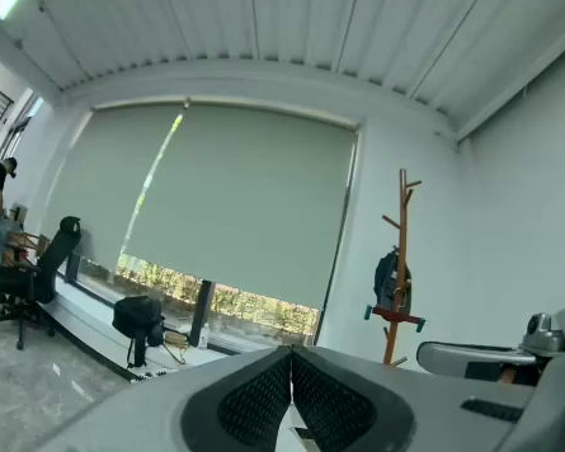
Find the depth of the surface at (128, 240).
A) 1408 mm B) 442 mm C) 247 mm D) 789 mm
A)
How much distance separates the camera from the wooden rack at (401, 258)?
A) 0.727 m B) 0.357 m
A)
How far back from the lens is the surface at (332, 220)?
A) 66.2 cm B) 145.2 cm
B)
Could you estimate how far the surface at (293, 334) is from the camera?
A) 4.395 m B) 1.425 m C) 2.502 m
B)
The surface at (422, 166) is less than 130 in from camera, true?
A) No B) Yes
B)
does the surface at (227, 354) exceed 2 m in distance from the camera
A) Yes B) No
B)
